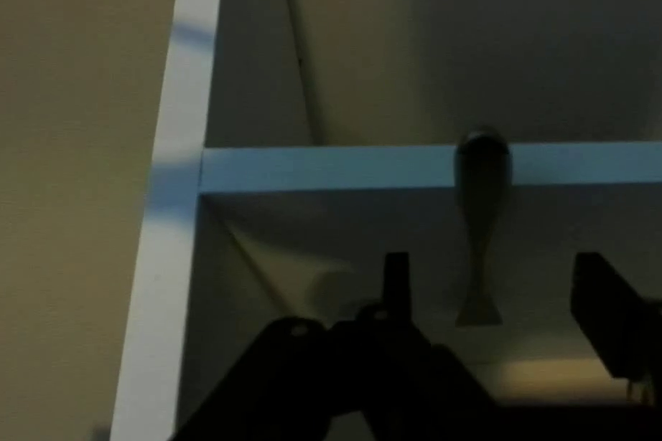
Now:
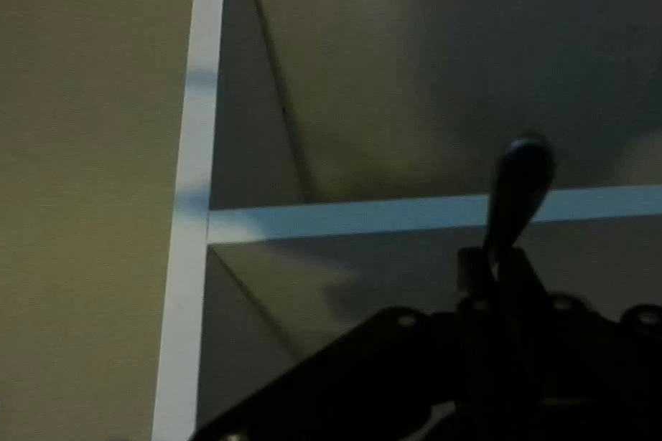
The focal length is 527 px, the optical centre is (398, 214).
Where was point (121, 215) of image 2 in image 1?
[114, 181]
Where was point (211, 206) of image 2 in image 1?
[206, 145]
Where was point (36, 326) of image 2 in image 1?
[18, 300]
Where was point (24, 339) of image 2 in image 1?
[4, 314]
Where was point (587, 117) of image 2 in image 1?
[645, 86]
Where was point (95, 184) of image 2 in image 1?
[87, 145]
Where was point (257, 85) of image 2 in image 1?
[270, 17]
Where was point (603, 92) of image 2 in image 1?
out of view
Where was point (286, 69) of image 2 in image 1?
[304, 10]
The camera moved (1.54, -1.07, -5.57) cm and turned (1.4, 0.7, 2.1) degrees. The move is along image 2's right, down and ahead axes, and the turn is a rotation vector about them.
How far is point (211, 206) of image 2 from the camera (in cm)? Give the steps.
In image 1: (206, 145)
Lens distortion: small
Corrected for the turn = (206, 145) rotated by (-1.4, -0.7, -2.1) degrees = (197, 165)
Parallax in y = 165 − 206 = -41 px
Pixels from centre = 165 − 214 = -49 px
Depth = (focal length × move down − pixels from centre × move ahead) / parallax = (527 × (-1.07) − (-49) × (-5.57)) / (-41) = (-563.89 − 272.93) / (-41) = -836.82 / (-41) = 20.4 cm
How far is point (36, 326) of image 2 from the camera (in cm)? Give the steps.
In image 1: (18, 300)
Lens distortion: small
Corrected for the turn = (18, 300) rotated by (-1.4, -0.7, -2.1) degrees = (10, 328)
Parallax in x = 10 − 36 = -26 px
Pixels from centre = 10 − 398 = -388 px
Depth = (focal length × move right − pixels from centre × move ahead) / parallax = (527 × 1.54 − (-388) × (-5.57)) / (-26) = (811.58 − 2161.16) / (-26) = -1349.58 / (-26) = 51.9 cm
